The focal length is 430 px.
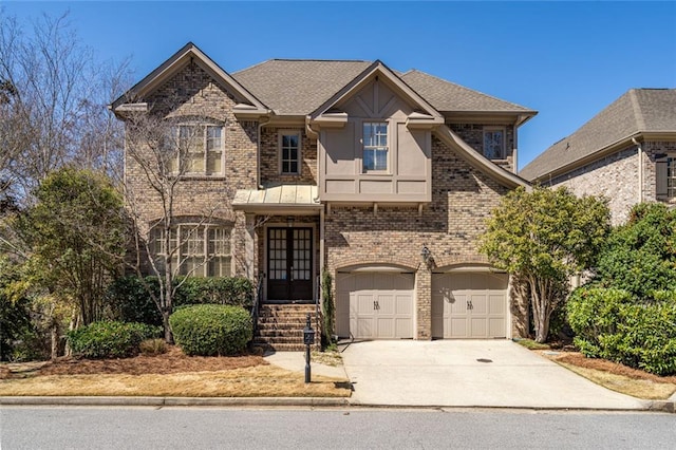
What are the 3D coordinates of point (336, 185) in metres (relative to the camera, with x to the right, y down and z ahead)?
(-0.05, -1.21, 13.12)

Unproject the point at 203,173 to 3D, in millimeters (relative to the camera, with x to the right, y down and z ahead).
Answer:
(-4317, -1642, 13734)

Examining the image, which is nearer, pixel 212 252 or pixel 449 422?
pixel 449 422

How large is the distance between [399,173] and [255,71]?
8.28 meters

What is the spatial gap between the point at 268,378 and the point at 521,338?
27.4 ft

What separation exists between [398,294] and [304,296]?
318cm

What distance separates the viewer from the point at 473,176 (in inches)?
539

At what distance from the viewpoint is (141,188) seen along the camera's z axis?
533 inches

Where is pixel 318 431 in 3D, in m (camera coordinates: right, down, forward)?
(-0.30, 3.12, 6.48)

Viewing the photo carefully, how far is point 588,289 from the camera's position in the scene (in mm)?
11578

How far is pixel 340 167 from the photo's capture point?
13.2 metres

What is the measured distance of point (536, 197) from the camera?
12281 millimetres

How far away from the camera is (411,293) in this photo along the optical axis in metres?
13.5

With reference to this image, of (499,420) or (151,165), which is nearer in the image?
(499,420)

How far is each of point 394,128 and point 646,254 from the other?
7.74 m

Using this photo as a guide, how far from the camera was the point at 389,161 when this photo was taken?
13336mm

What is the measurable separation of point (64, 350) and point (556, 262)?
15.6 metres

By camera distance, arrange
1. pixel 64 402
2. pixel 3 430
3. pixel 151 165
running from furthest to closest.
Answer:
pixel 151 165 > pixel 64 402 > pixel 3 430

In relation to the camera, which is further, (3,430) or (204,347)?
(204,347)

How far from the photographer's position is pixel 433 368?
1033 centimetres

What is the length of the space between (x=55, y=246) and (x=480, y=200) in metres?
12.3

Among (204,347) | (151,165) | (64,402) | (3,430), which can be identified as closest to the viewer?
(3,430)

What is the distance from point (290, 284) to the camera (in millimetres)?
14477
